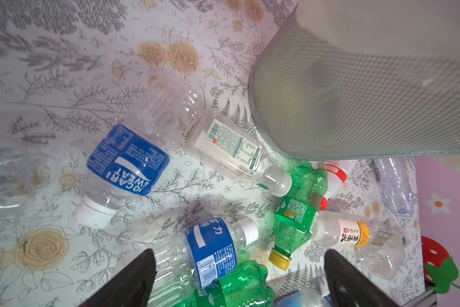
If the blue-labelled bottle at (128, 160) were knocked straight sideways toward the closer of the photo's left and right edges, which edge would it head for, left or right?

left

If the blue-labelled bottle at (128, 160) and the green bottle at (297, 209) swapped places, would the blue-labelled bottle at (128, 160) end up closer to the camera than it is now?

no

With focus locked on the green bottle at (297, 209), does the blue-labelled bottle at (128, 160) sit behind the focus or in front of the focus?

in front of the focus

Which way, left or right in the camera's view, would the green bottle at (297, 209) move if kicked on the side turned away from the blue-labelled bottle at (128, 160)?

left

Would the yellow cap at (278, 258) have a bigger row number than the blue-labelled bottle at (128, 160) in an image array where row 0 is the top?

yes

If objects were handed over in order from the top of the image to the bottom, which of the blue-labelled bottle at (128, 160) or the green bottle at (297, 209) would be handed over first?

the blue-labelled bottle

